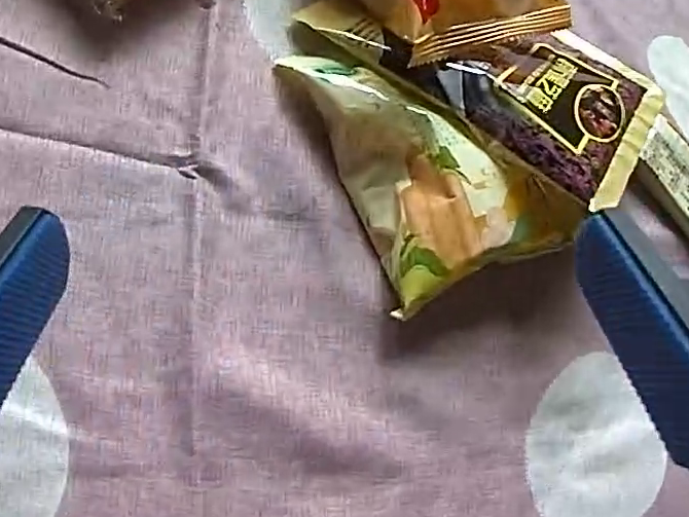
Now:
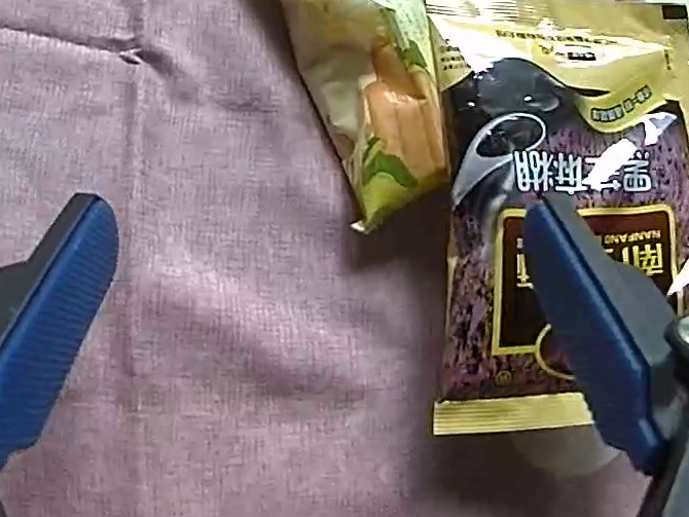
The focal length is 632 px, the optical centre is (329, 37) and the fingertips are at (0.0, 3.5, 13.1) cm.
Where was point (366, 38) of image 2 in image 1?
[402, 146]
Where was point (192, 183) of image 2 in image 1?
[246, 285]
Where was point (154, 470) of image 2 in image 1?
out of view
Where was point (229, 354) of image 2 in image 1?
[280, 435]
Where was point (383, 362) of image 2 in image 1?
[418, 441]
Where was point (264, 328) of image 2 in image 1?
[311, 412]
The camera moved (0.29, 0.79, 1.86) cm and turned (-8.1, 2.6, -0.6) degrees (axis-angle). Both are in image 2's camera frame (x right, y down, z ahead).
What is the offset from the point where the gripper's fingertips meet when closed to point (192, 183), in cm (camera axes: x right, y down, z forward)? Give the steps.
In image 1: (246, 285)
Lens distortion: large, but it mostly cancels out here
With the camera's turn undone = (246, 285) rotated by (8.1, -2.6, 0.6) degrees = (219, 187)
Disparity in x = 219 - 192 = 27 px
Pixels from centre = 219 - 329 = -110 px
Depth = (focal length * move right - pixels from centre * move ahead) / disparity = (632 * 0.29 - (-110) * 1.86) / 27 = (183.28 - (-204.6)) / 27 = 387.88 / 27 = 14.4 cm
Right of the camera = (x - centre x) * depth / focal length = (192 - 329) * 14.4 / 632 = -3.1 cm
Down from the camera = (y - centre y) * depth / focal length = (183 - 37) * 14.4 / 632 = 3.3 cm
Offset = (right, down, depth) - fingertips = (-3.1, 3.3, 14.4) - (0.0, 3.5, 13.1) = (-3.1, -0.2, 1.3) cm
Between the fingers? maybe
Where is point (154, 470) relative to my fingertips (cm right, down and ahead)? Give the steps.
In image 1: out of view, so can't triangulate
Depth by eye: about 11.3 cm
Right of the camera: about -3.9 cm
Down from the camera: about 9.7 cm
Offset = (right, down, depth) - fingertips = (-3.9, 9.7, 11.3) - (0.0, 3.5, 13.1) = (-3.9, 6.2, -1.8) cm
Between the fingers? no
